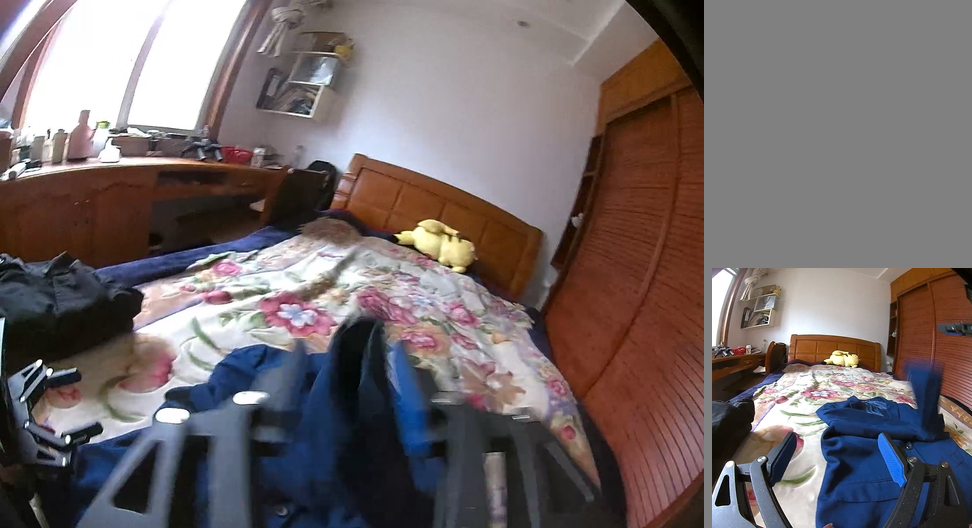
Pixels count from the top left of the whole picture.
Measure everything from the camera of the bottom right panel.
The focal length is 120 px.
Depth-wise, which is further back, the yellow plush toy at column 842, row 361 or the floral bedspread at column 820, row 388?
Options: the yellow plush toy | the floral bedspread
the yellow plush toy
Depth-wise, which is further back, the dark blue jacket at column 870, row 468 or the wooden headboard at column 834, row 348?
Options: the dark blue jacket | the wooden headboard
the wooden headboard
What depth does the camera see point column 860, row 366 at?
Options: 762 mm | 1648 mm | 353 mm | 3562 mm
1648 mm
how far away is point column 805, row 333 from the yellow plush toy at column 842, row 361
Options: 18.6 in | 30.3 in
30.3 in
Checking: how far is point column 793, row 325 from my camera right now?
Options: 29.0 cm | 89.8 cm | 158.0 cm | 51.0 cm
158.0 cm
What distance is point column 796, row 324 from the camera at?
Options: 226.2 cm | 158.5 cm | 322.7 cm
158.5 cm
